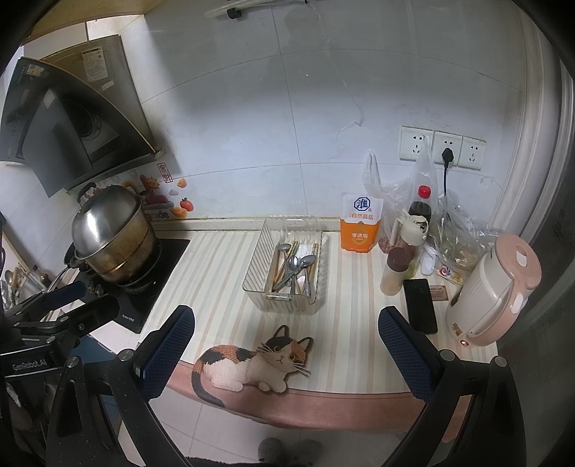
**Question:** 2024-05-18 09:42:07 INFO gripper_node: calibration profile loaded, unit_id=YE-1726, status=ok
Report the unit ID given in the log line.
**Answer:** YE-1726

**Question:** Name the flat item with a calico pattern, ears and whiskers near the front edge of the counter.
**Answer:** It is a mat or cutout shaped like a cat.

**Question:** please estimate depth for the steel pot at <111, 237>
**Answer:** 488mm or so.

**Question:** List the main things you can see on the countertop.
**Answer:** There is a basket of utensils, an orange bag, some bottles and jars, a flat black object, a pink and white kettle, a cat-shaped mat and a metal pot on a black stove.

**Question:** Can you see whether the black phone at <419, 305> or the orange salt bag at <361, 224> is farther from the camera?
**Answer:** the orange salt bag

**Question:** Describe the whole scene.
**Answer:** This is a kitchen corner with white tiled walls and a light, wood-striped counter with a brownish-pink front edge. A metal pot sits on a black stove under a dark range hood on the left, while bottles, bags and a kettle are gathered on the right. Black gripper parts reach in from the lower edges of the picture.

